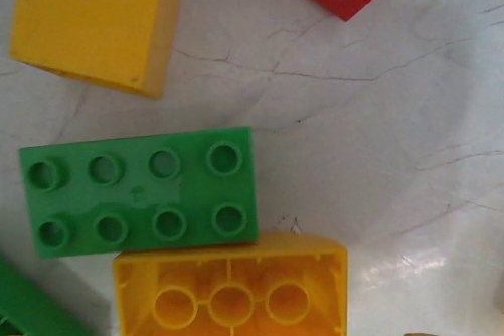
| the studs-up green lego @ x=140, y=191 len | 0.062 metres |
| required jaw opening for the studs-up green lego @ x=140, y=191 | 0.031 metres |
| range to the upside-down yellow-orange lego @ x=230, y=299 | 0.116 metres |
